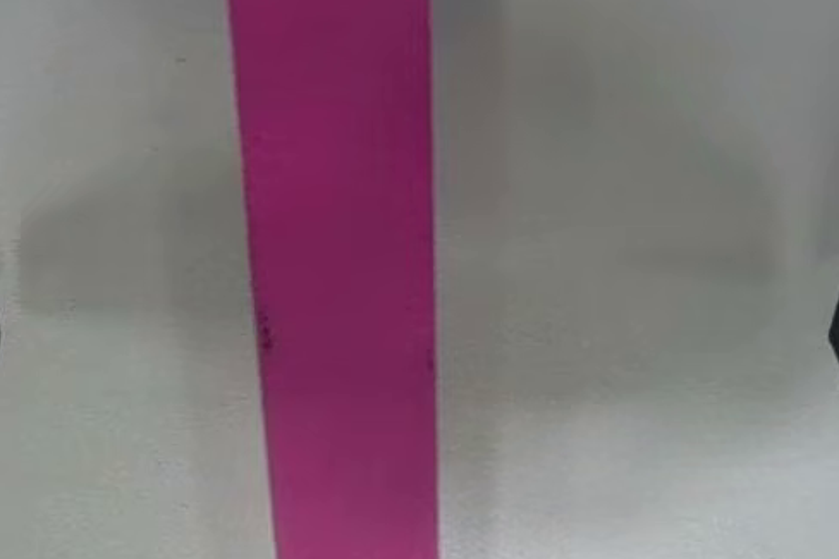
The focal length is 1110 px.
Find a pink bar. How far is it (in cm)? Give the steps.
Location: (342, 262)
Edges: (249, 266), (434, 258)
Apparent span = sqrt((434 - 249)^2 + (266 - 258)^2) = 185 px
Real span ≈ 2.0 cm
Distance from the camera = focal length * real span / apparent span = 1110 * 2.0 / 185 = 12.0 cm
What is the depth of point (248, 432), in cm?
13.9
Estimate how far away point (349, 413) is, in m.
0.13
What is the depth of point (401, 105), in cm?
11.1
